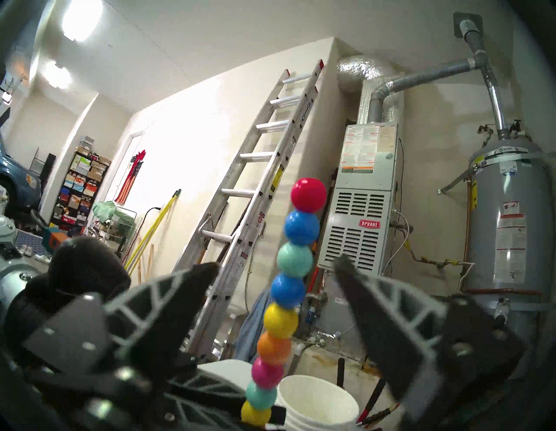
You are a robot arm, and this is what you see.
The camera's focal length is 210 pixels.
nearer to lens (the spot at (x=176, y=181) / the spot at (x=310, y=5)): The spot at (x=310, y=5).
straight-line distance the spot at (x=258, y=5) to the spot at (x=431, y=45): 5.6 feet.
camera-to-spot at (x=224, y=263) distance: 3.5 feet.
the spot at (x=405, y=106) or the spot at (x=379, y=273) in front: The spot at (x=379, y=273).
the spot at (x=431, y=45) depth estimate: 5.1 feet.
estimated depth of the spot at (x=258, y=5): 5.8 feet.
